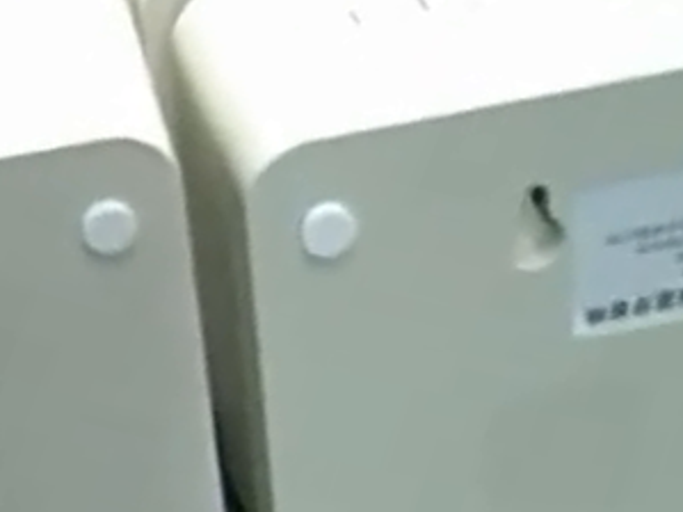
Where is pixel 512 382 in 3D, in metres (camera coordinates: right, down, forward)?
(0.027, 0.020, 0.270)

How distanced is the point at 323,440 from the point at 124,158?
0.183 ft

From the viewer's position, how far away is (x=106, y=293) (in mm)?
258

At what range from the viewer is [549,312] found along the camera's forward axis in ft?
0.869

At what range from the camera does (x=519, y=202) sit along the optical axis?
0.824 ft

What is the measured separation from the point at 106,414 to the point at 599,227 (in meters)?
0.083

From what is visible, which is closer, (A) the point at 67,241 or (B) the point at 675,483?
(A) the point at 67,241

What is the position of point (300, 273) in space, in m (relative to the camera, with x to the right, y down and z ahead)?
(-0.006, 0.002, 0.246)

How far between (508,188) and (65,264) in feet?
0.219

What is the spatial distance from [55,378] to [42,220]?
30mm

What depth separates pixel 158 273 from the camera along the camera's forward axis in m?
0.258

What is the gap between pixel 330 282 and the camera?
9.77 inches

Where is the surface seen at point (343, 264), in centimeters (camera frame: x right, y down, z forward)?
(0.0, 0.1, 24.7)

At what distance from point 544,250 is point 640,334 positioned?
0.084 feet

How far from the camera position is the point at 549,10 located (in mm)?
266

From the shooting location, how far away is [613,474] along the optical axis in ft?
0.943

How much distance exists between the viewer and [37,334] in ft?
0.852

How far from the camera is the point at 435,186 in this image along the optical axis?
245mm

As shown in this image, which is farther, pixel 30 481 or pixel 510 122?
pixel 30 481

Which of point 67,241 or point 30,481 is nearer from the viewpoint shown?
point 67,241
